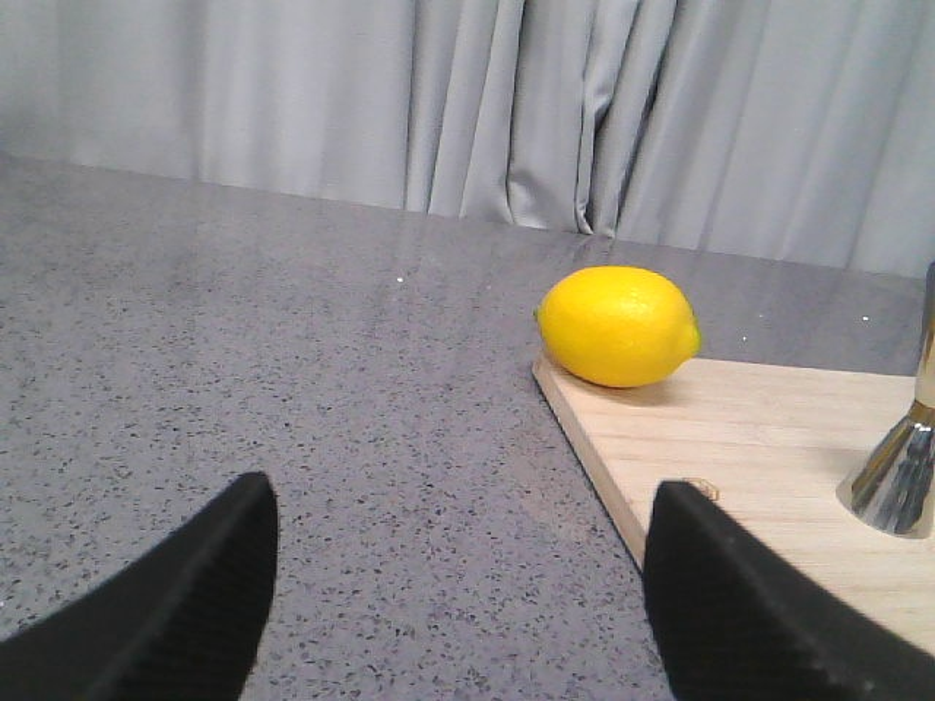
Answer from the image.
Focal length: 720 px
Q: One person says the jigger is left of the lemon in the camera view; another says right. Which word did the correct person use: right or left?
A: Right.
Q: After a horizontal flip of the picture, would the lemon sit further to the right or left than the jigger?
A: Right.
